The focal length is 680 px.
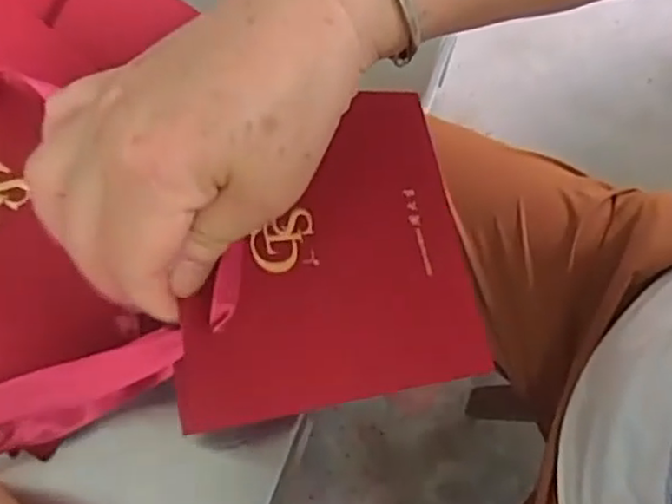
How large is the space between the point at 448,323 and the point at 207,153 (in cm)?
14.8

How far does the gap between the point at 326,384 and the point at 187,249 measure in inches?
3.19

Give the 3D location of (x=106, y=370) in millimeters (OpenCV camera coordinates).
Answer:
(-87, 45, 256)

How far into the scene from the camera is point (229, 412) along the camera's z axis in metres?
0.258

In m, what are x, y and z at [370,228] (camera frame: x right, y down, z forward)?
(0.015, -0.010, 0.309)

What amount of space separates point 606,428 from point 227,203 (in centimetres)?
27.8

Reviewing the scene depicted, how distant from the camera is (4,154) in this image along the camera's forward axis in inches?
11.05

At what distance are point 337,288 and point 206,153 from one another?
4.13 inches

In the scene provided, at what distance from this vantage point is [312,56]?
8.46 inches

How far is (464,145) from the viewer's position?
0.512m

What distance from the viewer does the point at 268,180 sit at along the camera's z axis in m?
0.220

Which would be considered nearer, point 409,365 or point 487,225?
point 409,365

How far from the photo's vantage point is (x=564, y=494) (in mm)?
413

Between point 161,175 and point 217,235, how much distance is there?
36mm

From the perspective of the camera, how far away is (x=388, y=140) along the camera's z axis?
0.320m

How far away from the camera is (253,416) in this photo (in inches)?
10.29

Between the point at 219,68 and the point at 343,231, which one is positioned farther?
the point at 343,231

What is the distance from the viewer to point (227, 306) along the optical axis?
0.257 metres

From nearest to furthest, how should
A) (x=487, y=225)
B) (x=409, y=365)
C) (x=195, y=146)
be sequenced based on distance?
(x=195, y=146), (x=409, y=365), (x=487, y=225)

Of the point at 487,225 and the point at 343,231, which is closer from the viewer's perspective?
the point at 343,231

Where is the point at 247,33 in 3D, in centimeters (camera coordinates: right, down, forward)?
(-2.7, -6.8, 21.5)

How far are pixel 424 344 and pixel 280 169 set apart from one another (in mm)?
119

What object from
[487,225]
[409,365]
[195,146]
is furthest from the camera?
[487,225]
